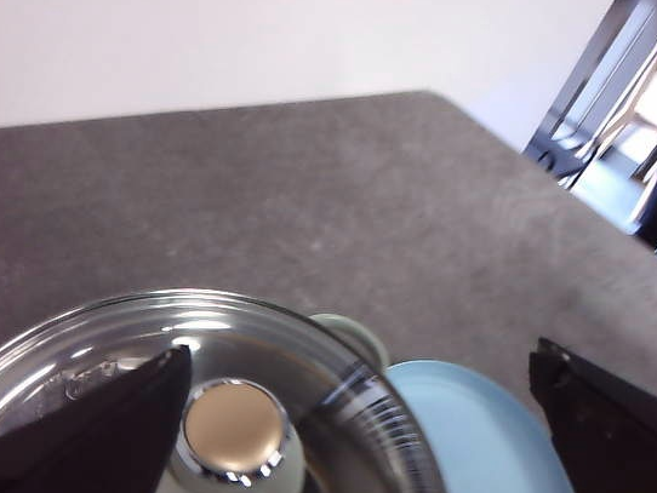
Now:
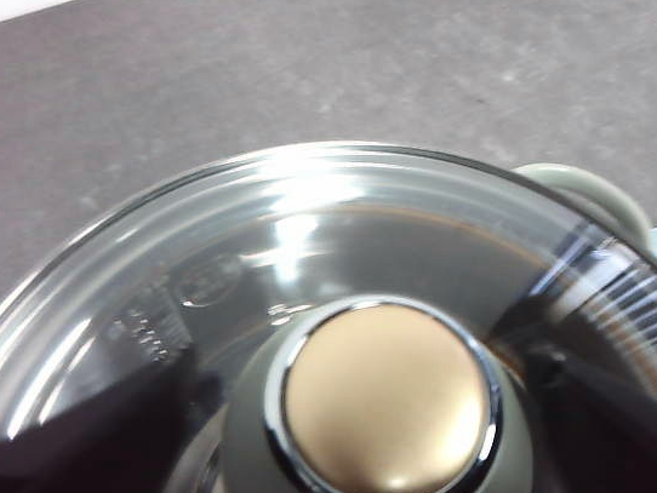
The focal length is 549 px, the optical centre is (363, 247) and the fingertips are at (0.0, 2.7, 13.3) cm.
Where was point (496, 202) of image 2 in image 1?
[304, 340]
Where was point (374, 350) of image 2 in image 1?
[230, 406]
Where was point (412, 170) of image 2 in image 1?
[250, 312]
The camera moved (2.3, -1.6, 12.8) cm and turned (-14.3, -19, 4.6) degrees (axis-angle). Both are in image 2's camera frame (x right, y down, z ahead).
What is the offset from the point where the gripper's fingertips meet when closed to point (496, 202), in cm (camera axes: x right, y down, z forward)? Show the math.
In image 1: (304, 340)
Lens distortion: small, but there's too little parallax to triangulate reliably
Depth by eye ≈ 18.0 cm
Right of the camera = (x - centre x) × depth / focal length = (496 - 363) × 18.0 / 549 = 4.4 cm
Down from the camera = (y - centre y) × depth / focal length = (202 - 247) × 18.0 / 549 = -1.5 cm
Offset = (right, down, depth) - fingertips = (4.4, -1.5, 18.0) - (0.0, 2.7, 13.3) = (4.4, -4.2, 4.7) cm
Is that point where the fingertips would close? no
